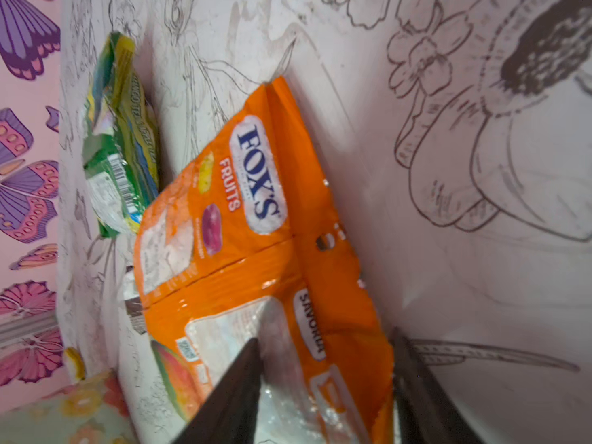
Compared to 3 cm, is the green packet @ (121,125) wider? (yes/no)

Yes.

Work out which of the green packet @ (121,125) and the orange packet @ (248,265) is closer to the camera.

The orange packet.

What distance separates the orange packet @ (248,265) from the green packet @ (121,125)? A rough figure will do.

About 15 cm.

